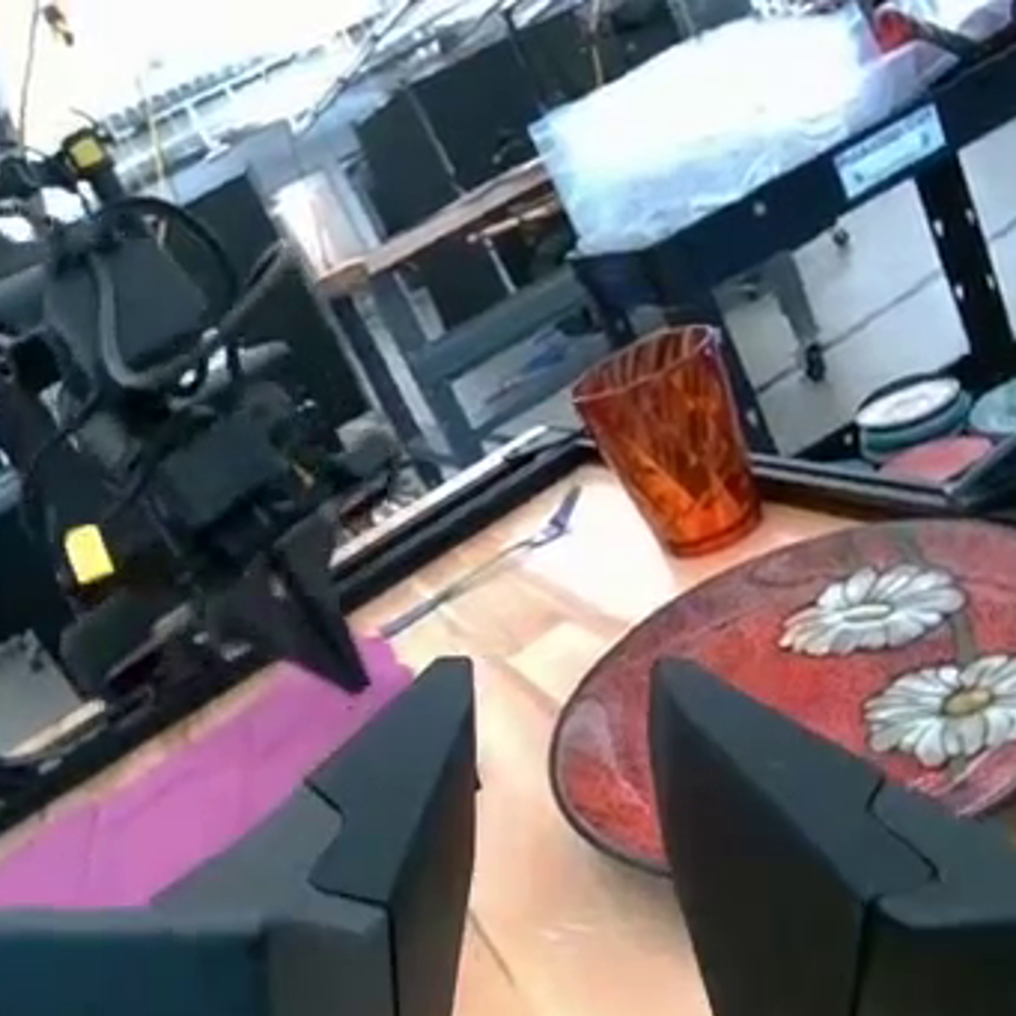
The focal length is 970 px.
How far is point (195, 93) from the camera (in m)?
3.783
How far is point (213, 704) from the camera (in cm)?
73.3
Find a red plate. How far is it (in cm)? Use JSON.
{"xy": [916, 630], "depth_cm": 39.2}
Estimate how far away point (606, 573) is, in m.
0.619
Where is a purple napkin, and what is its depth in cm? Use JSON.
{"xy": [129, 844], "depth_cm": 58.8}
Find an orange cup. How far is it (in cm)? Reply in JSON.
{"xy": [651, 397], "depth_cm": 55.5}
